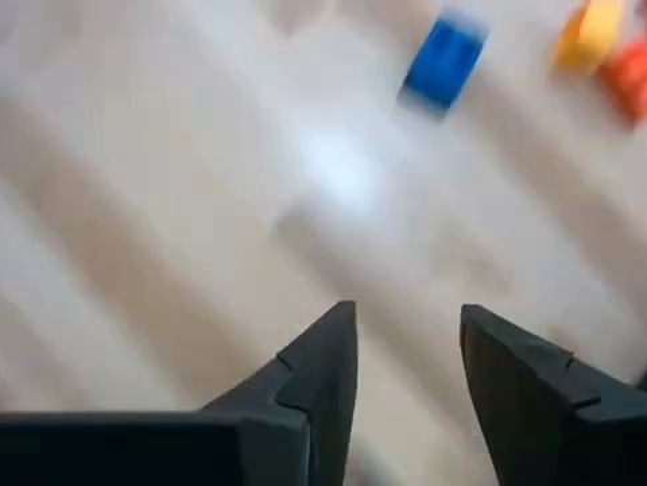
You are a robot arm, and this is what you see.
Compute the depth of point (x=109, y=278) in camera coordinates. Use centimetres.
24.3 centimetres.

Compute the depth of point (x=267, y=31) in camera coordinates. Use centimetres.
26.0 centimetres.

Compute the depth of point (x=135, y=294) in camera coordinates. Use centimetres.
24.3 centimetres.

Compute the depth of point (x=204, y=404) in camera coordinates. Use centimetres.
23.8 centimetres.

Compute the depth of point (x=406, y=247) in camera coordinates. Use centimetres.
25.0 centimetres.

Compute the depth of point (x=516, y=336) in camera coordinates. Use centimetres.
7.9 centimetres.

